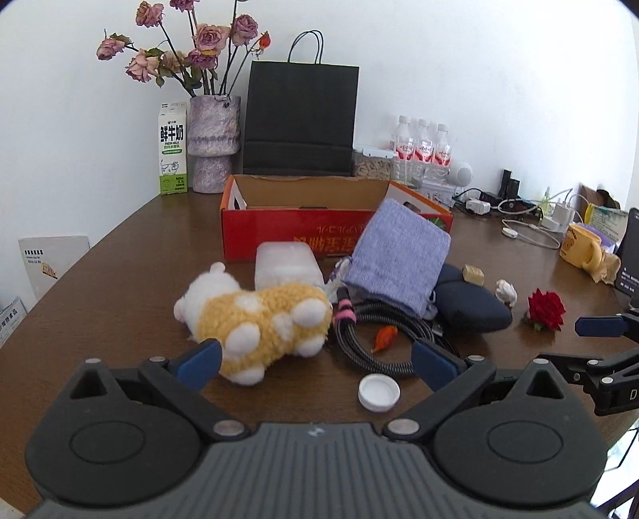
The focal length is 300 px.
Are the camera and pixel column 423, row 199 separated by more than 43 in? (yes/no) no
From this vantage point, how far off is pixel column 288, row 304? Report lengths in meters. 0.209 m
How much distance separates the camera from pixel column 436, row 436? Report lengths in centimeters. 5.4 cm
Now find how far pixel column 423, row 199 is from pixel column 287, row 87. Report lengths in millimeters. 407 mm
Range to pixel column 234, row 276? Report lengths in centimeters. 35.1 cm
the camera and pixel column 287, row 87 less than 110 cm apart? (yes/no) yes
